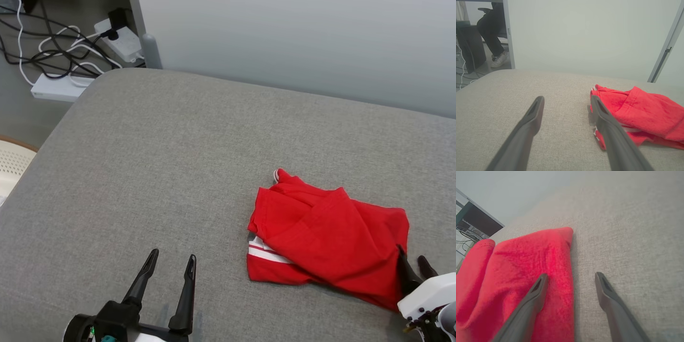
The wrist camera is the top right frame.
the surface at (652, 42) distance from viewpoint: 0.711 m.
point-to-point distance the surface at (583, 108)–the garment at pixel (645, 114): 0.133 m.
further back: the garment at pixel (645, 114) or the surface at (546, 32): The surface at (546, 32).
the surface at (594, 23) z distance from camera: 0.676 m.
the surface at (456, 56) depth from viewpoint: 1.046 m.
